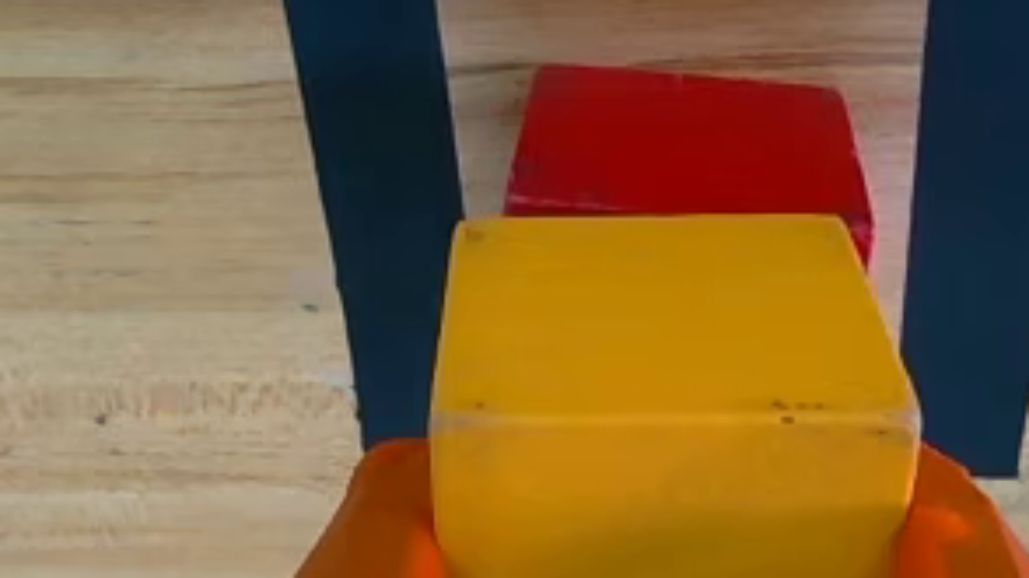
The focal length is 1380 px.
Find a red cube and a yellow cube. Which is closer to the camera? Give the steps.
Red cube: at (617, 138), depth ≈ 16.7 cm
Yellow cube: at (673, 432), depth ≈ 11.4 cm
Compare the depths: 11.4 < 16.7
Answer: yellow cube
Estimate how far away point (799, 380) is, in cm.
11.8
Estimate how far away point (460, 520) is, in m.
0.120
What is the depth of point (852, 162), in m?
0.166
